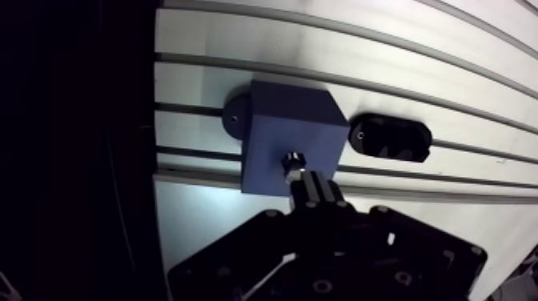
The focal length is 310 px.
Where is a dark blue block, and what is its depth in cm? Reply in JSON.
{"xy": [299, 125], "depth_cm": 22.3}
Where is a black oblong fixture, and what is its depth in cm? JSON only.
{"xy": [387, 137], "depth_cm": 28.2}
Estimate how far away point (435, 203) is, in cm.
36.0
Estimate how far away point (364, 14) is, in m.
0.241
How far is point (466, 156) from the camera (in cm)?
33.3
